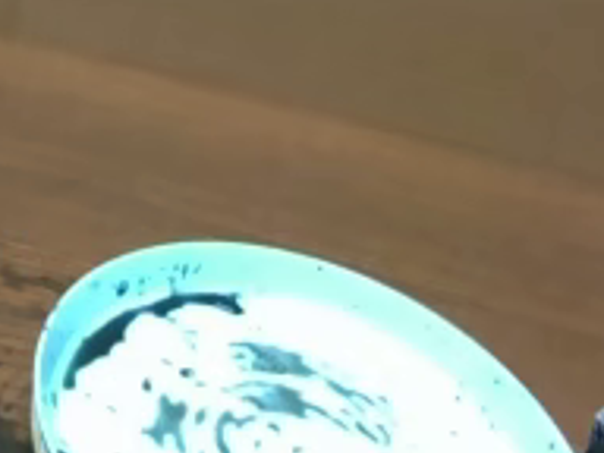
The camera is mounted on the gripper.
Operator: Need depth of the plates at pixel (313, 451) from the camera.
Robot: approx. 14.3 inches
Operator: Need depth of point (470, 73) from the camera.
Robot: approx. 24.4 inches
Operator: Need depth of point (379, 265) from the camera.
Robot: approx. 19.8 inches
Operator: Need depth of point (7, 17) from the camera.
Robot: approx. 24.1 inches
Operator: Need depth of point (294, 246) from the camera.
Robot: approx. 19.6 inches
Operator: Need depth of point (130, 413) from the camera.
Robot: approx. 13.8 inches
